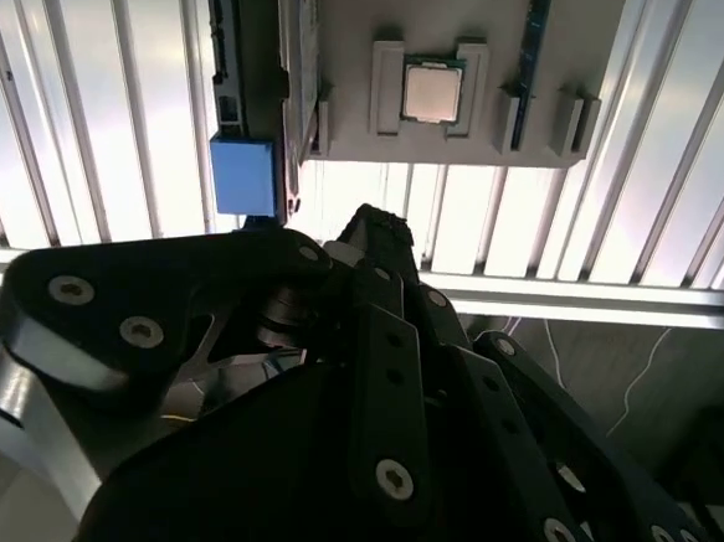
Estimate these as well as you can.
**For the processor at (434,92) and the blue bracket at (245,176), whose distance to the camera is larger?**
the processor

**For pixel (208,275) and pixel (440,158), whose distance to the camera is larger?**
pixel (440,158)

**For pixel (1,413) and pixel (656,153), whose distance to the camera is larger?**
pixel (656,153)

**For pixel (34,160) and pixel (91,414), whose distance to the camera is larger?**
pixel (34,160)

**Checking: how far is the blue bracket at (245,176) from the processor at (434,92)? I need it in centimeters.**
16.3 centimeters

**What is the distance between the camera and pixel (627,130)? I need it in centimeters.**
31.8 centimeters

